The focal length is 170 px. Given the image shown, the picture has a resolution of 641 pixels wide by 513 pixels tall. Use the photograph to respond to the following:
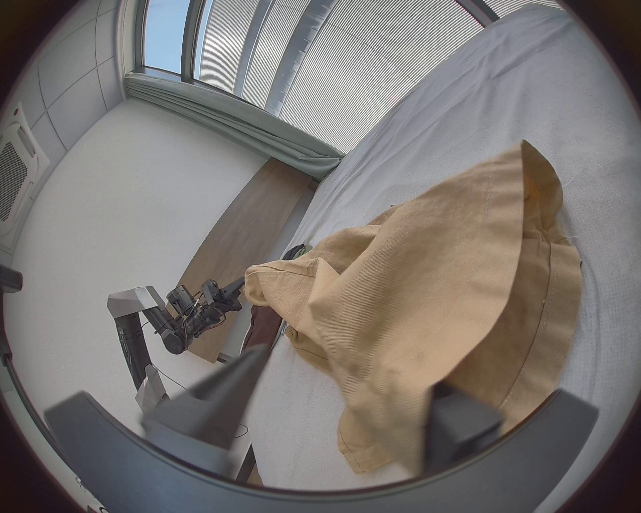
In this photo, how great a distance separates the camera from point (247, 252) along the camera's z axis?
102.7cm

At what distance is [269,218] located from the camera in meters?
1.151

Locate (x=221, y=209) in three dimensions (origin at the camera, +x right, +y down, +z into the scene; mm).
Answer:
(-674, -321, 1060)

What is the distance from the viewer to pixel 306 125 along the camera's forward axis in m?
1.062

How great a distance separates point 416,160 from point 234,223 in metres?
1.061

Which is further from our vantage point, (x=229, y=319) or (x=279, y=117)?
(x=279, y=117)

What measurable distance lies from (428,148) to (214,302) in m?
0.531

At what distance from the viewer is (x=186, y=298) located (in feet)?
1.192

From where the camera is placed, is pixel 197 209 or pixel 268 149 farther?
pixel 268 149

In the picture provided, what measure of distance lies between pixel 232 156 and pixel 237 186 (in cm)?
33.6

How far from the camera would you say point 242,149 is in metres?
1.272

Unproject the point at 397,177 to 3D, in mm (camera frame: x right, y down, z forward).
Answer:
(154, -158, 311)

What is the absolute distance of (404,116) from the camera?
46.1 centimetres

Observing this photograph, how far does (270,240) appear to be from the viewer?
1108 mm

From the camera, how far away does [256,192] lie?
45.69 inches

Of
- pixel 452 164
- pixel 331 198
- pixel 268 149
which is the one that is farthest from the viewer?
pixel 268 149

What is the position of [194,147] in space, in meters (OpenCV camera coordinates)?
(-1.026, -0.891, 1.070)

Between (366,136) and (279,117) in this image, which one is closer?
(366,136)

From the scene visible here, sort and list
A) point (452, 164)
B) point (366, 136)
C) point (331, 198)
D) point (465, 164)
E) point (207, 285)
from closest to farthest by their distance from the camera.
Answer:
point (465, 164)
point (452, 164)
point (207, 285)
point (331, 198)
point (366, 136)

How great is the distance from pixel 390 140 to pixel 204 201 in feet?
3.805

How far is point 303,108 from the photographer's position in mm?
958

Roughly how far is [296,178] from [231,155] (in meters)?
0.591

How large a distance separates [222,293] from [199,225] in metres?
0.855
